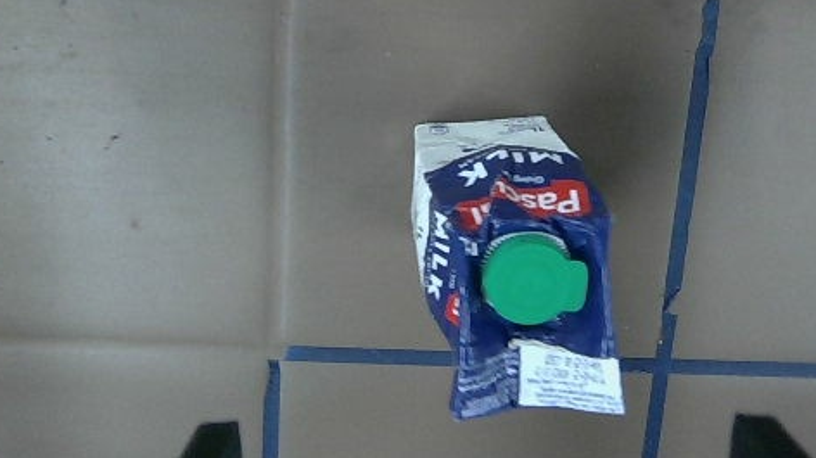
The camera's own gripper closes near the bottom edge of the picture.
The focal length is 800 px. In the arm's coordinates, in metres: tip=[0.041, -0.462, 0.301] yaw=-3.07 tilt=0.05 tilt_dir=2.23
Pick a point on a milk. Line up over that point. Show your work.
Milk: at (522, 270)
Spot straight below the gripper: (446, 257)
Error right in the image ≈ 0.026 m
Error up in the image ≈ -0.003 m
Image right, in the arm's axes = (cos(yaw), sin(yaw)) = (cos(-3.07), sin(-3.07)) = (-0.997, -0.072)
Image up, in the arm's axes = (-sin(yaw), cos(yaw)) = (0.072, -0.997)
Move = error right * image right + error up * image up = 0.026 * (-0.997, -0.072) + (-0.003) * (0.072, -0.997) = (-0.026, 0.001) m
Goal = tip + move = (0.041, -0.462) + (-0.026, 0.001) = (0.015, -0.461) m
Length of the move = sqrt((-0.026)^2 + 0.001^2) = 0.026 m
Lined up to begin with (within 0.02 m)? 0.026 >= 0.02, so no
